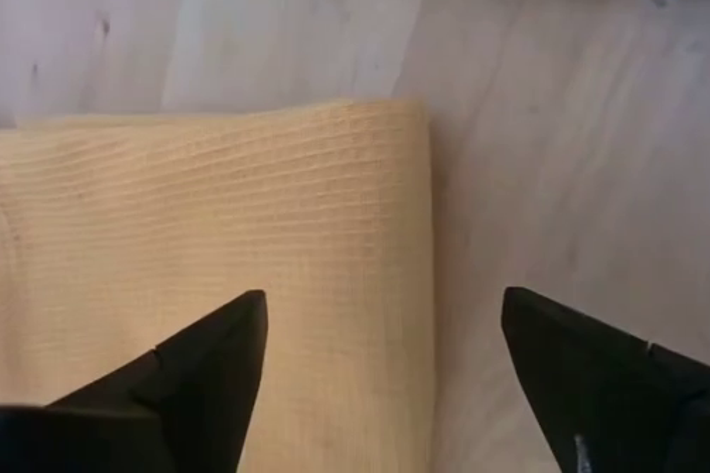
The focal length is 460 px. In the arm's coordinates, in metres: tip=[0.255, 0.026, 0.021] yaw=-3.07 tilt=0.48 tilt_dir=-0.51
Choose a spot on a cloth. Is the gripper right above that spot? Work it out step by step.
Cloth: at (143, 216)
Going straight down, the gripper lands at: (411, 281)
Offset right in the picture ≈ -0.101 m
Offset up in the picture ≈ 0.016 m
Picture right, in the arm's axes = (cos(yaw), sin(yaw)) = (cos(-3.07), sin(-3.07)) = (-0.997, -0.072)
Picture up, in the arm's axes = (-sin(yaw), cos(yaw)) = (0.072, -0.997)
Move = offset right · picture right + offset up · picture up = -0.101 · (-0.997, -0.072) + 0.016 · (0.072, -0.997) = (0.102, -0.009) m
Target = tip + move = (0.255, 0.026) + (0.102, -0.009) = (0.357, 0.017) m
Distance to move = √(0.102² + (-0.009)²) = 0.102 m
Lined up (within 0.02 m)? 0.102 ≥ 0.02, so no
